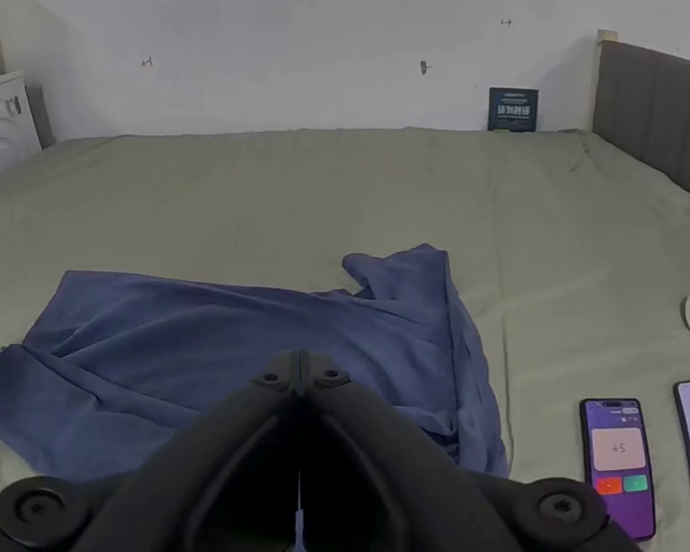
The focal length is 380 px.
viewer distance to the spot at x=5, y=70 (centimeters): 108.8
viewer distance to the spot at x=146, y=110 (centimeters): 119.4
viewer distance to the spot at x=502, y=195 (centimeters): 69.5
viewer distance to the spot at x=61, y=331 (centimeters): 42.2
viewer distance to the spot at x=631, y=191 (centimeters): 64.9
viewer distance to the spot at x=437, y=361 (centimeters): 40.2
